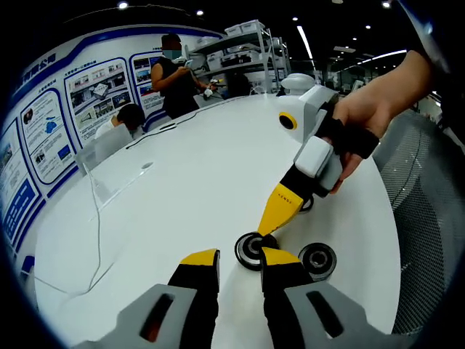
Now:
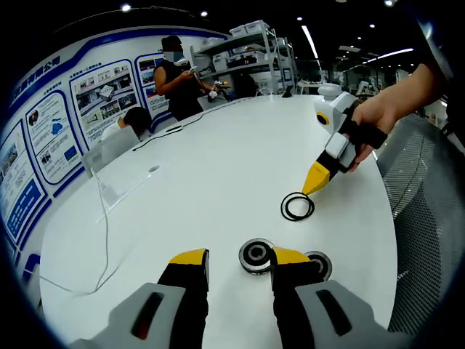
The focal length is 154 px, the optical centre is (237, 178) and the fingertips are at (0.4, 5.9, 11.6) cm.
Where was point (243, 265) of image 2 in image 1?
[241, 259]
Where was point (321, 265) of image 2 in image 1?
[325, 256]
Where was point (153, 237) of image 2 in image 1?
[147, 235]
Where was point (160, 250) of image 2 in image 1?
[154, 248]
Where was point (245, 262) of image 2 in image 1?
[244, 255]
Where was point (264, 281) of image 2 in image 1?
[257, 279]
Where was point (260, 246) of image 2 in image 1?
[260, 239]
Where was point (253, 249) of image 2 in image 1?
[253, 242]
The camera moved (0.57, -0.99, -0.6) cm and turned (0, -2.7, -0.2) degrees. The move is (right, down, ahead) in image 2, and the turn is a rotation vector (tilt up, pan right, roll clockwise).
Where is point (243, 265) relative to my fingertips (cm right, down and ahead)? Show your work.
In image 1: (241, 259)
Lens distortion: too large to triangulate
Estimated depth ≈ 14.8 cm
Right of the camera ≈ 0.6 cm
Down from the camera ≈ 9.5 cm
Offset = (right, down, depth) − fingertips = (0.6, 9.5, 14.8) − (0.4, 5.9, 11.6) = (0.2, 3.6, 3.2) cm
Would the fingertips close on that exact spot? no
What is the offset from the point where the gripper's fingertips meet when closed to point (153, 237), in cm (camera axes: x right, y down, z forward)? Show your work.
In image 1: (147, 235)
Lens distortion: too large to triangulate
Estimated depth ≈ 21.9 cm
Right of the camera ≈ -14.2 cm
Down from the camera ≈ 10.0 cm
Offset = (right, down, depth) − fingertips = (-14.2, 10.0, 21.9) − (0.4, 5.9, 11.6) = (-14.6, 4.1, 10.3) cm
Would the fingertips close on that exact spot? no
